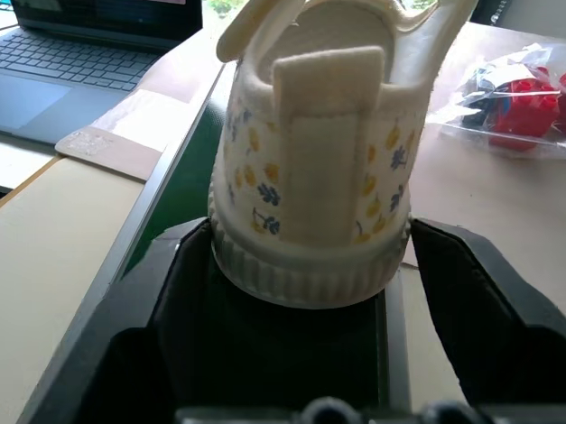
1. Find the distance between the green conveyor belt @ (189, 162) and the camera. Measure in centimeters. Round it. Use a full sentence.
The distance from the camera to the green conveyor belt @ (189, 162) comes out to 15 centimeters.
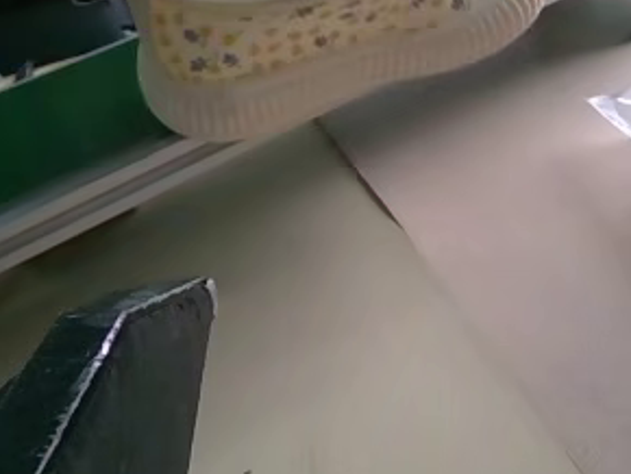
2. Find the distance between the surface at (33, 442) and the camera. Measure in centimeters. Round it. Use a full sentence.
The distance from the camera to the surface at (33, 442) comes out to 6 centimeters.
